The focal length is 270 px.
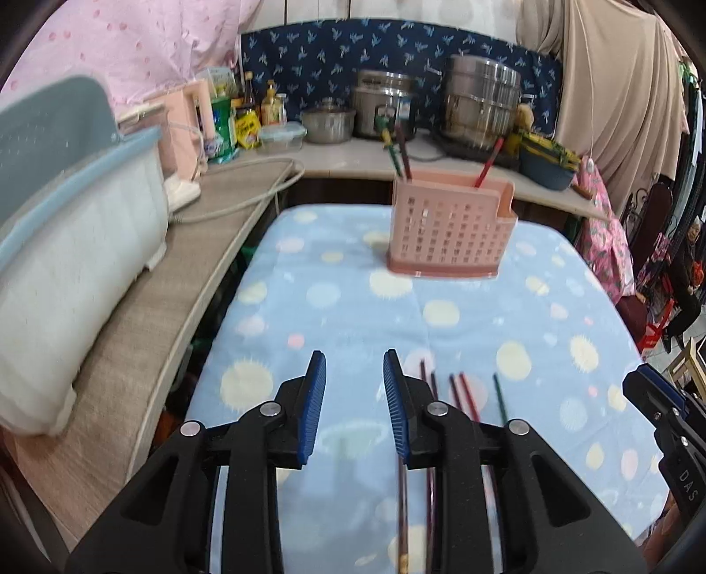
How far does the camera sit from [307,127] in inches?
30.27

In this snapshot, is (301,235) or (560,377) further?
(301,235)

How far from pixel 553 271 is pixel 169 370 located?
60.4 cm

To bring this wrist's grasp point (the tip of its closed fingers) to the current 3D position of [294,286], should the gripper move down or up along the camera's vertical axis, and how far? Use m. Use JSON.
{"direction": "up", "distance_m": 0.034}

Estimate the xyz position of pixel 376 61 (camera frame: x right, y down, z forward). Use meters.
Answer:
(0.093, -0.921, 0.827)

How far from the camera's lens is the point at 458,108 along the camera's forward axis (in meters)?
0.69

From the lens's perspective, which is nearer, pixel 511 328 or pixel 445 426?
pixel 445 426

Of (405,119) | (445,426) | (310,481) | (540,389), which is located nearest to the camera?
(445,426)

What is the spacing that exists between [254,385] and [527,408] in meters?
0.31

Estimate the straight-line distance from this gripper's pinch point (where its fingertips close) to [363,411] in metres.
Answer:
0.15

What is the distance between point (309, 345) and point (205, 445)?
0.809ft

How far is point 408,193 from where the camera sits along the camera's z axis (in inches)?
12.44

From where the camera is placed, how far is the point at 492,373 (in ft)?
0.91

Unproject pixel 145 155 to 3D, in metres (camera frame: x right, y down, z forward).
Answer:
(-0.239, -0.149, 0.215)

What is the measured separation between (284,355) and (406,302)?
0.17m

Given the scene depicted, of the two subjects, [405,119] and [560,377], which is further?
[405,119]

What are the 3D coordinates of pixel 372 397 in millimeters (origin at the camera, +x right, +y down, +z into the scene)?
(19, 114, 262)

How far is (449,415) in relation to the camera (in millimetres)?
73

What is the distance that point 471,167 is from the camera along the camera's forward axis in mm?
725

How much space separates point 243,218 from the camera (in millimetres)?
395

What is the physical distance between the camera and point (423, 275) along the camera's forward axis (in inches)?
15.61

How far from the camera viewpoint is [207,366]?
0.28 m

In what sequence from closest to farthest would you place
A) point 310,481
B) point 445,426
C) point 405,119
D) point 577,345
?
point 445,426, point 310,481, point 577,345, point 405,119

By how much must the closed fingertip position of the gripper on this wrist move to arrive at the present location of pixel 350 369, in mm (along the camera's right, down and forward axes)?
(-3, 56, 155)

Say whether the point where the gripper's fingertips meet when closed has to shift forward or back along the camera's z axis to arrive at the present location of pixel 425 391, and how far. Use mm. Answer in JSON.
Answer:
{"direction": "back", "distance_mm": 41}

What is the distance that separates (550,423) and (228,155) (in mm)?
930

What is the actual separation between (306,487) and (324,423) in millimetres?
69
